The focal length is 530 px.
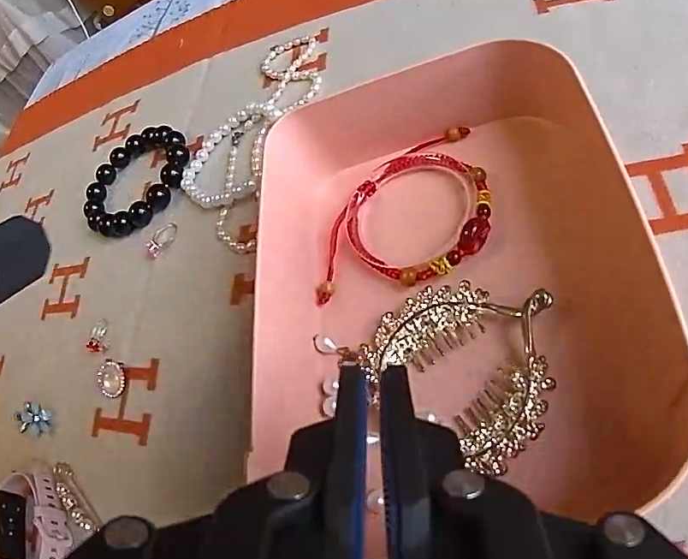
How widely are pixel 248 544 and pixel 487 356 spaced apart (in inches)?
5.13

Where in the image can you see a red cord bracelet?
(419,220)

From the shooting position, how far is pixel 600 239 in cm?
17.4

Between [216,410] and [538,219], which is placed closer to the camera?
[538,219]

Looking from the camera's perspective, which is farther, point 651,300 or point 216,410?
point 216,410

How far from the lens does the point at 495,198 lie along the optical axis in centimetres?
20.6

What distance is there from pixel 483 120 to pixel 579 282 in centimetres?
8.9

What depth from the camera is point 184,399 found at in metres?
0.234

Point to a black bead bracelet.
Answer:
(134, 181)

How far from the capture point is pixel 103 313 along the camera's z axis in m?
0.288

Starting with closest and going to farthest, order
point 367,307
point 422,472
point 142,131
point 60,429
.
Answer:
point 422,472, point 367,307, point 60,429, point 142,131

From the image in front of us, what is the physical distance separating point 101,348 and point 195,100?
18.3 centimetres

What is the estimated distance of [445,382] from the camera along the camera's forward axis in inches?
7.19

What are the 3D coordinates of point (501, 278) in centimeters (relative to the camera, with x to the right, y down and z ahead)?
(5.9, 0.0, 19.1)

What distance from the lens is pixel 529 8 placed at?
0.247m

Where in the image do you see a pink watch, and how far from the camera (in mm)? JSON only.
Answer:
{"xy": [21, 520], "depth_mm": 246}

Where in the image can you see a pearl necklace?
(240,151)

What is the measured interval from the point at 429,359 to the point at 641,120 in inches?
5.37

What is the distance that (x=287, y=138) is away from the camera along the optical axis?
0.723 ft

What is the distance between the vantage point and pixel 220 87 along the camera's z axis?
1.107 feet

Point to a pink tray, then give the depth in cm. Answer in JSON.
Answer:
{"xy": [581, 253], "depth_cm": 17.8}

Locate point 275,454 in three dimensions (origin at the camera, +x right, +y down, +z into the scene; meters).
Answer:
(-0.022, 0.056, 0.161)
